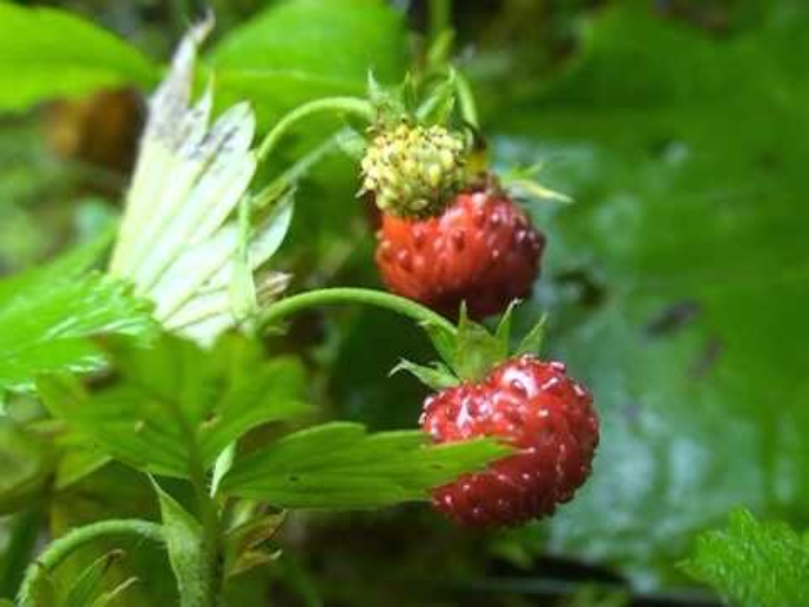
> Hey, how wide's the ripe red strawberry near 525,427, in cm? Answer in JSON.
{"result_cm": 1.3}
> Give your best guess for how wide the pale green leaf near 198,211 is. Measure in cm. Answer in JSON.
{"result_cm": 1.3}
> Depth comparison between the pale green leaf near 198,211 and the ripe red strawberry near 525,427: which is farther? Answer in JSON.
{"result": "pale green leaf"}
